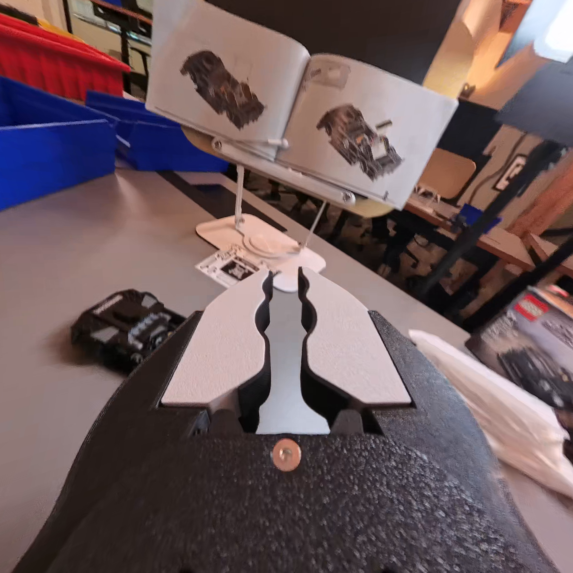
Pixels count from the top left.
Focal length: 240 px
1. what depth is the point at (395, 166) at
297 millimeters
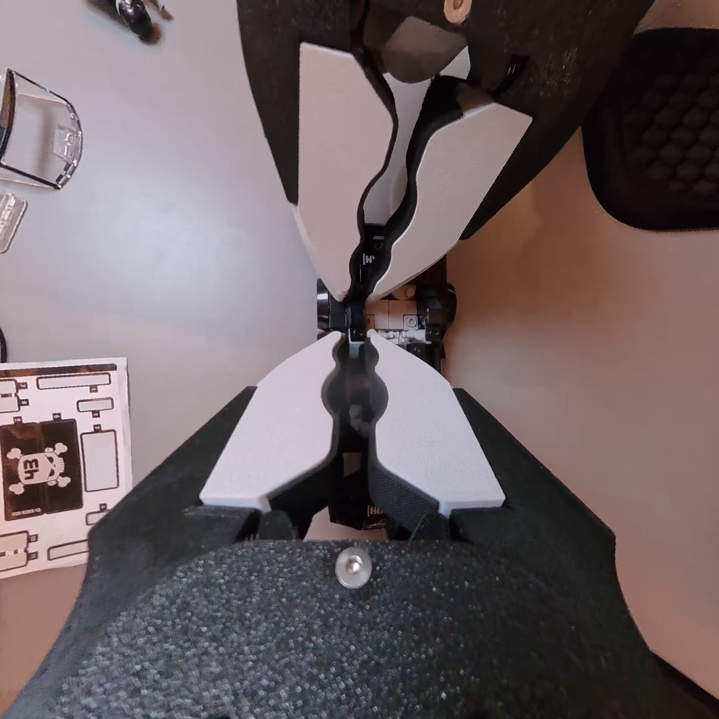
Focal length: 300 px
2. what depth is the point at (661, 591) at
213 millimeters
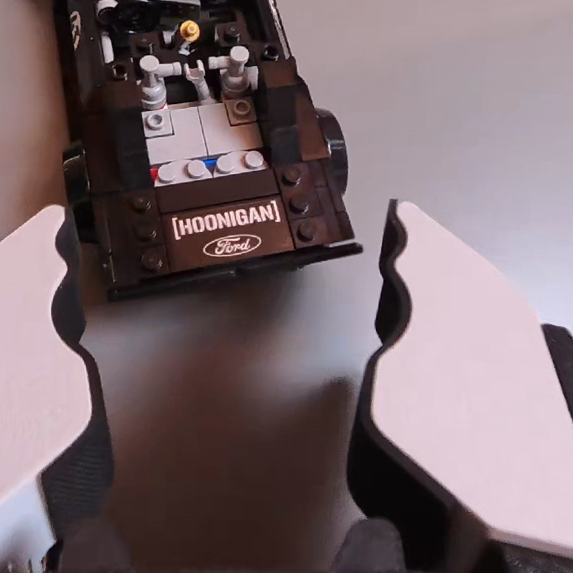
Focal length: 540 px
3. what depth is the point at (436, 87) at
194 millimeters
